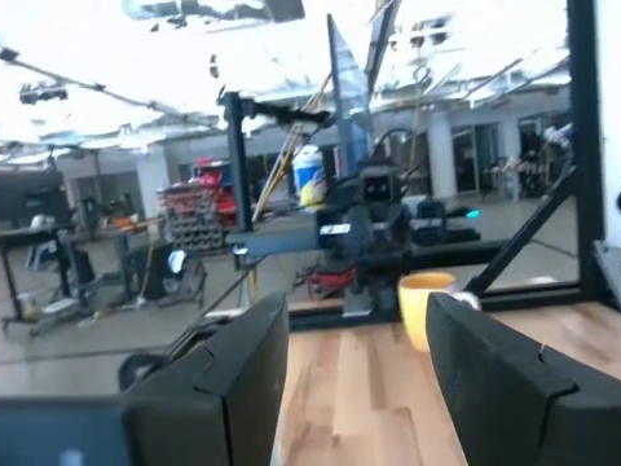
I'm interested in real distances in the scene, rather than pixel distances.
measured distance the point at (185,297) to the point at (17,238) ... 1.53 metres
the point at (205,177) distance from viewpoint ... 3.60 metres
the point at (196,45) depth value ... 3.53 metres
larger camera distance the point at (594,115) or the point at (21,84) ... The point at (21,84)
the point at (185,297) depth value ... 3.27 metres
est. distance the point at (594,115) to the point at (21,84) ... 4.46 metres
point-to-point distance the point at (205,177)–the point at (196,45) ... 1.10 metres
